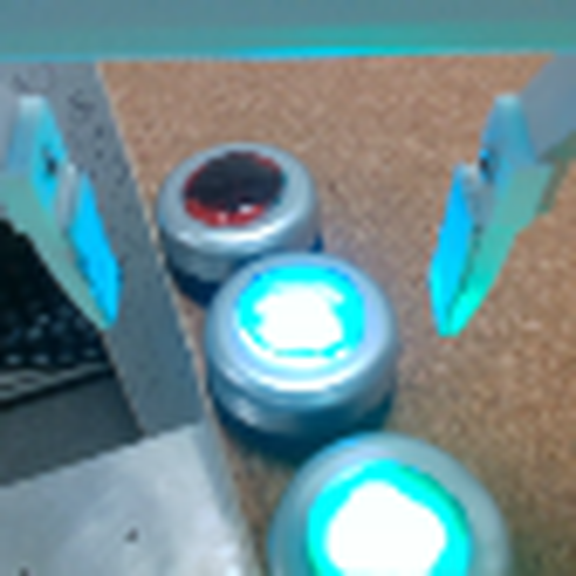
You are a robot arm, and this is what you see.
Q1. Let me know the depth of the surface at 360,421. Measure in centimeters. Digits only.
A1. 25.0

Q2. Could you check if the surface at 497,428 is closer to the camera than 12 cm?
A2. No.

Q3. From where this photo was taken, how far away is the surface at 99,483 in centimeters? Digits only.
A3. 75.4

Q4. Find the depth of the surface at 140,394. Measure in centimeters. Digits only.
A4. 157.8

